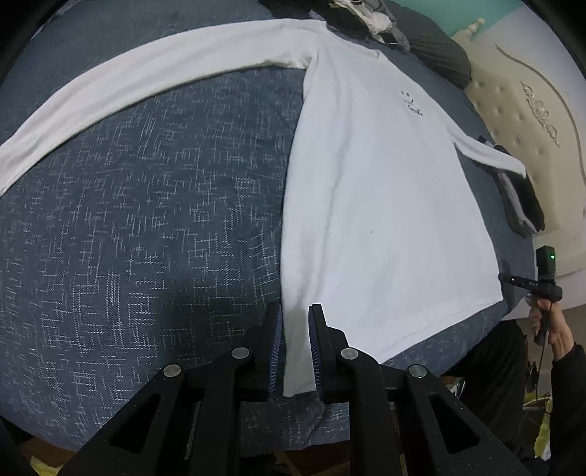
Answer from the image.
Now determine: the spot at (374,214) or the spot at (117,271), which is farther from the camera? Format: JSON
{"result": "spot at (374,214)"}

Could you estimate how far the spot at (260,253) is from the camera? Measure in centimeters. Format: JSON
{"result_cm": 15.7}

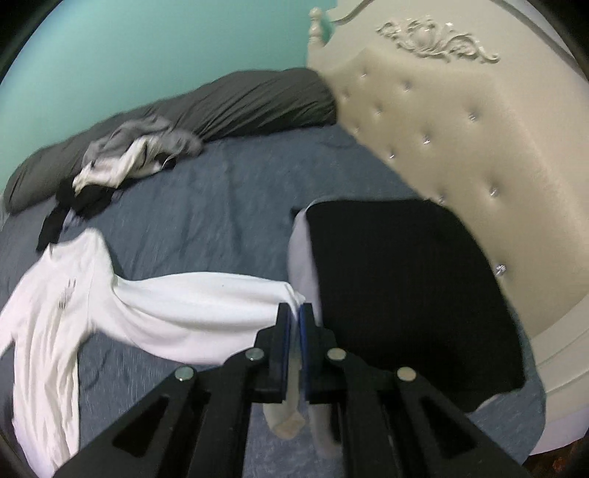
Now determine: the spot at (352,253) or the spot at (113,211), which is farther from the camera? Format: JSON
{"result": "spot at (113,211)"}

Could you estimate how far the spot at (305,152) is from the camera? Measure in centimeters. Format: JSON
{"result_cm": 58.7}

